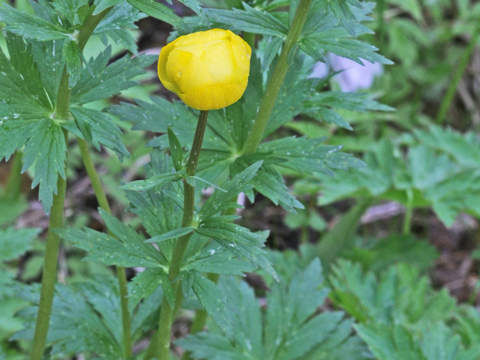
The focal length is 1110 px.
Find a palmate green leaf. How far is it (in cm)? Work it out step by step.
Position in the image: (236, 135)
Edge pixels: (113, 110), (356, 162)
Size in the image = √((356 − 113)² + (162 − 110)²) = 249 px
Physical size ≈ 8.7 cm
Distance from the camera = focal length × physical size ÷ size in the image = 1110 × 8.7 ÷ 249 = 38.8 cm
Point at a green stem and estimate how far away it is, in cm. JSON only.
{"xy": [169, 315], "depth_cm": 37.9}
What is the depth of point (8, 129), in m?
0.36
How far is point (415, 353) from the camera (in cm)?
46.2
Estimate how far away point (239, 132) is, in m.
0.40
